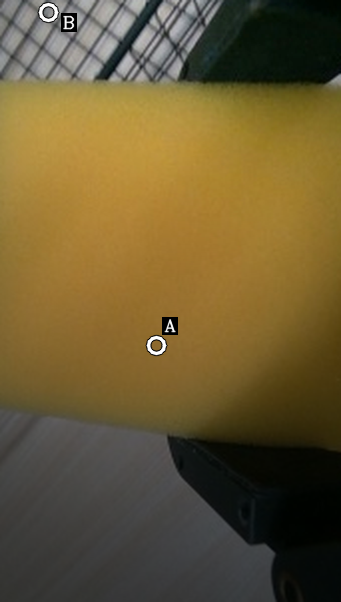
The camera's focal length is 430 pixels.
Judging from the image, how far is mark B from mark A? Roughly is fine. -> Roughly 22 cm.
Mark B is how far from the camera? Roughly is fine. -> Roughly 23 cm.
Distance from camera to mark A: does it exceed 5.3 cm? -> Yes.
